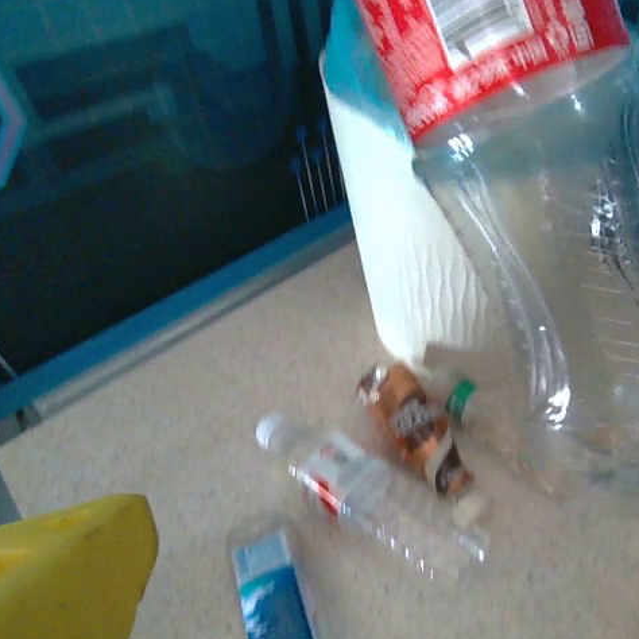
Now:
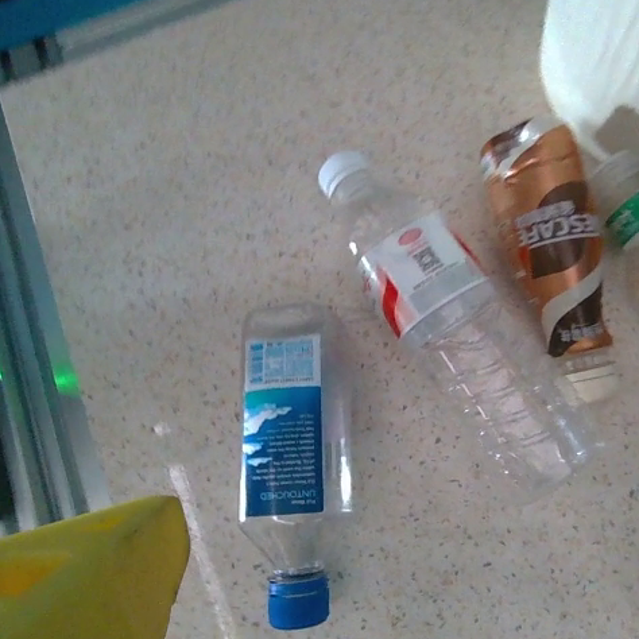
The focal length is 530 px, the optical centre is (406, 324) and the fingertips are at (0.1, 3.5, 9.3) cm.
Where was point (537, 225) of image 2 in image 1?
[402, 420]
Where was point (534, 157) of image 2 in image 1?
[387, 384]
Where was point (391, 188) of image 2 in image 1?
[306, 429]
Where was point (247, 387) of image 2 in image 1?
[239, 584]
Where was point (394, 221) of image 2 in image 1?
[313, 444]
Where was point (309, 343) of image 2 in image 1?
[277, 536]
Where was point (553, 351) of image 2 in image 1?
[440, 492]
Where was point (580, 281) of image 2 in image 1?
[439, 444]
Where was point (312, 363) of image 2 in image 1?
[282, 549]
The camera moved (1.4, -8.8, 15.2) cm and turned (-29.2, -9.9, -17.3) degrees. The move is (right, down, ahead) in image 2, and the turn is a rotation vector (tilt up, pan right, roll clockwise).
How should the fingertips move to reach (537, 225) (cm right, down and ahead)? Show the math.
Match in image 1: (402, 420)
Lens distortion: small
Corrected for the turn = (402, 420) rotated by (29.2, 9.9, 17.3) degrees = (510, 154)
Shift in y = 154 - 225 = -71 px
Pixels from centre = 154 - 324 = -170 px
Depth = (focal length · move down - pixels from centre · move ahead) / shift = (530 · (-8.8) - (-170) · 15.2) / (-71) = (-4664 - (-2584)) / (-71) = -2080 / (-71) = 29.3 cm
Right of the camera = (x - centre x) · depth / focal length = (537 - 406) · 29.3 / 530 = 7.2 cm
Down from the camera = (y - centre y) · depth / focal length = (225 - 324) · 29.3 / 530 = -5.5 cm
Offset = (right, down, depth) - fingertips = (7.2, -5.5, 29.3) - (0.1, 3.5, 9.3) = (7.1, -9.0, 20.0) cm
Between the fingers? no
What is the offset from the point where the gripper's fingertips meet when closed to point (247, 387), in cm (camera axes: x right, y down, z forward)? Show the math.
Match in image 1: (239, 584)
Lens distortion: small
Corrected for the turn = (239, 584) rotated by (29.2, 9.9, 17.3) degrees = (323, 255)
Shift in y = 255 - 387 = -132 px
Pixels from centre = 255 - 324 = -69 px
Depth = (focal length · move down - pixels from centre · move ahead) / shift = (530 · (-8.8) - (-69) · 15.2) / (-132) = (-4664 - (-1048.8)) / (-132) = -3615.2 / (-132) = 27.4 cm
Right of the camera = (x - centre x) · depth / focal length = (247 - 406) · 27.4 / 530 = -8.2 cm
Down from the camera = (y - centre y) · depth / focal length = (387 - 324) · 27.4 / 530 = 3.3 cm
Offset = (right, down, depth) - fingertips = (-8.2, 3.3, 27.4) - (0.1, 3.5, 9.3) = (-8.3, -0.2, 18.1) cm
Between the fingers? no
